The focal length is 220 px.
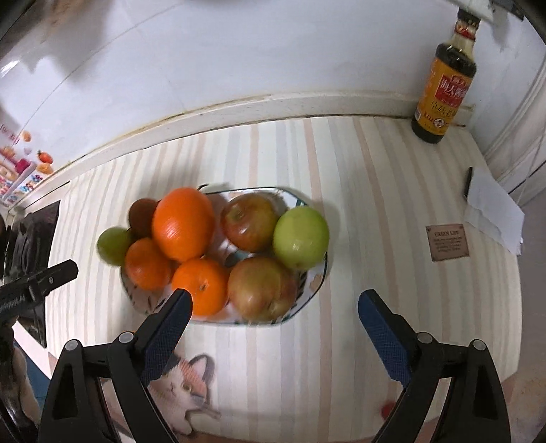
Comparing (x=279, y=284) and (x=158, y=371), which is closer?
(x=158, y=371)

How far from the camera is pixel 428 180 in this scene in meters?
0.269

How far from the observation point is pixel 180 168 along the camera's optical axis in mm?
340

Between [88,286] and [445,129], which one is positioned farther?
[88,286]

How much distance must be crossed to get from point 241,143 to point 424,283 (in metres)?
0.335

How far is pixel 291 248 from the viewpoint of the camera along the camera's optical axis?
0.197 meters

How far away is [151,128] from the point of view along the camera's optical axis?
33.9 cm

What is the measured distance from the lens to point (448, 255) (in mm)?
226

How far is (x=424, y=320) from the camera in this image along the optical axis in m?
0.204

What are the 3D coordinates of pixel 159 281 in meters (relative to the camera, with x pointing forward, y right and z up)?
(0.226, -0.132, -0.068)

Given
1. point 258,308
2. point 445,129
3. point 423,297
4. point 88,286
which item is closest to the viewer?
point 258,308

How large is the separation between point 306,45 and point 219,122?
19.5cm

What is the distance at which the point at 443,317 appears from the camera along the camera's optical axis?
19.8 centimetres

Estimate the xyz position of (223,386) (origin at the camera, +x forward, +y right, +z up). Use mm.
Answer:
(210, -61, -201)

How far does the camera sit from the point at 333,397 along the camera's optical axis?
18.8cm

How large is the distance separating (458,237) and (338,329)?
0.709ft

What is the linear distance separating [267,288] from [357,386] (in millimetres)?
169

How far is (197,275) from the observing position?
0.206m

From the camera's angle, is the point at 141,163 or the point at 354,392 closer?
the point at 354,392

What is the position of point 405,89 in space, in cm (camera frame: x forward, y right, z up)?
(27.5, 22.3, 22.6)

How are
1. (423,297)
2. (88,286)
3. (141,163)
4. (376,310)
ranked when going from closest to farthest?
(376,310)
(423,297)
(88,286)
(141,163)

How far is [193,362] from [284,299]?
0.160 meters

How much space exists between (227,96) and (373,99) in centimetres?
23.9
